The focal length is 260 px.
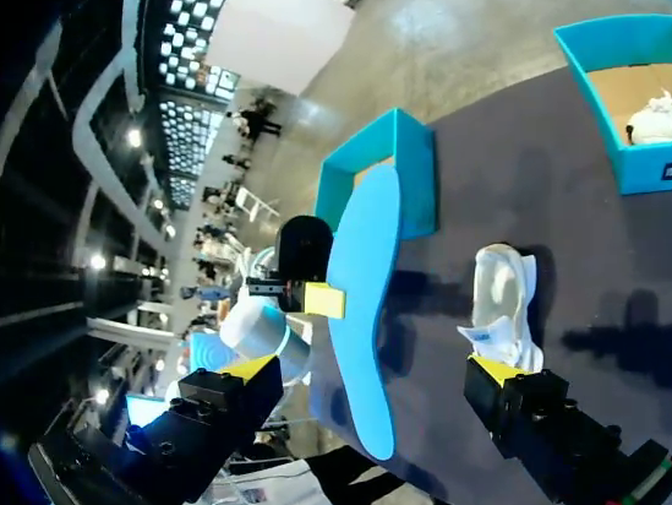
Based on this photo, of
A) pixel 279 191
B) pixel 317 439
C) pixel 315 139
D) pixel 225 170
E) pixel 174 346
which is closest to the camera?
pixel 317 439

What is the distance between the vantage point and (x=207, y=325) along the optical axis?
501.8 cm

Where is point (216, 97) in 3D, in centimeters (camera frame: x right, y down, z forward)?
(-350.0, -427.9, 568.8)

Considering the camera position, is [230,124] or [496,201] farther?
[230,124]

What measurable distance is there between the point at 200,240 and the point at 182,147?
112.97 inches

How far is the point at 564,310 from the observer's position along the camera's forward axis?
280 millimetres

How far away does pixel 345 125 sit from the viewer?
2967 millimetres

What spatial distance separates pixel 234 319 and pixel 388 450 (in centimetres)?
32.3

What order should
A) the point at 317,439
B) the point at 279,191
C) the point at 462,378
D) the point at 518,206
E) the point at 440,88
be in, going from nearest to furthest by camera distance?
the point at 518,206, the point at 462,378, the point at 440,88, the point at 317,439, the point at 279,191

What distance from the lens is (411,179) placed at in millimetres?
534

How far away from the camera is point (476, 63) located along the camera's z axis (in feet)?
4.470

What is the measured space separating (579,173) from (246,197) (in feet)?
15.724

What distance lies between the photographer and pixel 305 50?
4.239 meters

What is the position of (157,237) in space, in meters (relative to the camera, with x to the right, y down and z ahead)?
(-5.137, -0.497, 6.060)

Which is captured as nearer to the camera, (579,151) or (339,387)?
(579,151)

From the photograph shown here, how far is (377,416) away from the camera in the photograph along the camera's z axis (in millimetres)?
174

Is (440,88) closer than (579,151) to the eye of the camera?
No

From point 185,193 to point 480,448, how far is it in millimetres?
8124

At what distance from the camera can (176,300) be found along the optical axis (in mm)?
5829

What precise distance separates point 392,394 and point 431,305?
255mm

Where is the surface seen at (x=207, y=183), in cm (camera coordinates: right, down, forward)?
(-369.5, -196.1, 650.7)

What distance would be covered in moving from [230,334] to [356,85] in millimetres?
3594

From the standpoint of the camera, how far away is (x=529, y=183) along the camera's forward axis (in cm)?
37.2
